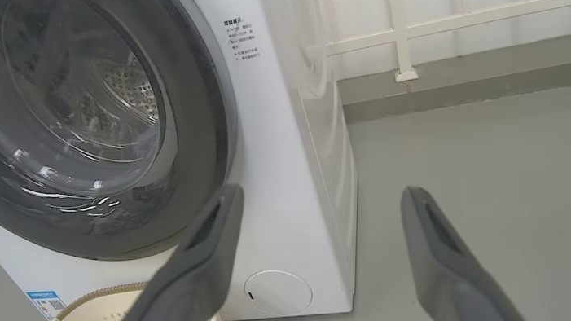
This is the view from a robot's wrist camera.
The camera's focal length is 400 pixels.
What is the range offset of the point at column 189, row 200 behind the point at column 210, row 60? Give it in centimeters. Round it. 8
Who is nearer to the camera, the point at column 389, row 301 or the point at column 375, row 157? point at column 389, row 301
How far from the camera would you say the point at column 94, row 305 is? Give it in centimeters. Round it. 65
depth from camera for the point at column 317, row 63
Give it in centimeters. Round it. 61
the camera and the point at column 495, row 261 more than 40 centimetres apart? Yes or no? yes
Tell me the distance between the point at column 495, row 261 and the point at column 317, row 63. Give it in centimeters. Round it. 42
